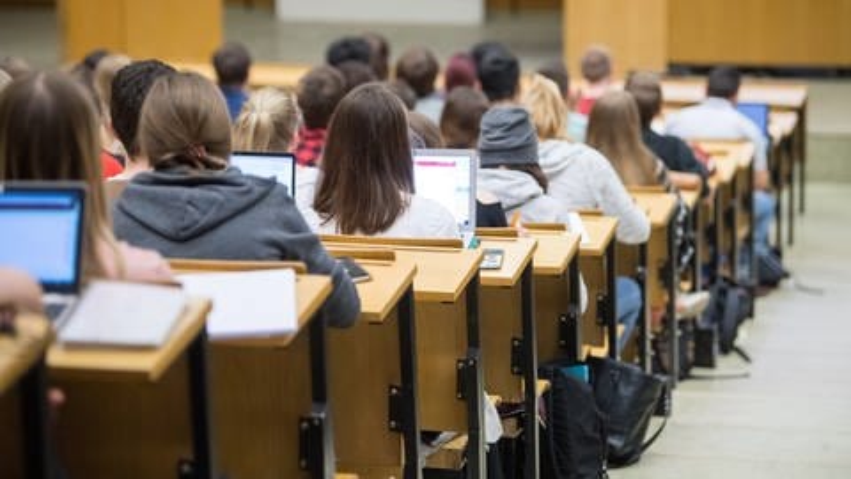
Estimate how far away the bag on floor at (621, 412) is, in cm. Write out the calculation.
Edges: (610, 358), (632, 464)
True span ≈ 34.7 cm
Span in the image = √((632 − 610)² + (464 − 358)²) = 108 px
Focal length ≈ 1760 px
Distance from the camera = focal length × true span ÷ span in the image = 1760 × 34.7 ÷ 108 = 565.5 cm
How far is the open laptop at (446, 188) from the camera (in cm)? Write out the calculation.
Edges: (466, 149), (467, 246)
True span ≈ 27.7 cm
Span in the image = √((467 − 466)² + (246 − 149)²) = 97 px
Distance from the camera = focal length × true span ÷ span in the image = 1760 × 27.7 ÷ 97 = 502.6 cm
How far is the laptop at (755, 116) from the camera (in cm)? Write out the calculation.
Edges: (737, 103), (768, 135)
True span ≈ 24.0 cm
Span in the image = √((768 − 737)² + (135 − 103)²) = 45 px
Distance from the camera = focal length × true span ÷ span in the image = 1760 × 24.0 ÷ 45 = 938.7 cm
